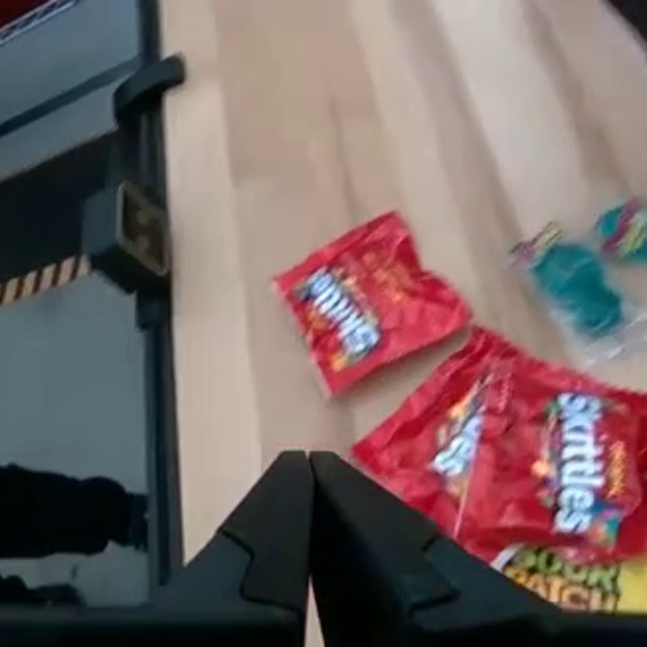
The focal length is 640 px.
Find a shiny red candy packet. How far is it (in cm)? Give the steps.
Pixel: (374, 307)
Edges: (304, 333), (423, 271)
Size in pixels = sqrt((423 - 304)^2 + (333 - 271)^2) = 134 px
Physical size ≈ 6.3 cm
Depth = focal length * physical size / size in pixels = 640 * 6.3 / 134 = 30.1 cm
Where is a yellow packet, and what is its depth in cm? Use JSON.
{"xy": [626, 586], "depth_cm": 21.3}
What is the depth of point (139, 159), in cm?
43.4
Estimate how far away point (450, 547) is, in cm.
7.1
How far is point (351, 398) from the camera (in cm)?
29.7
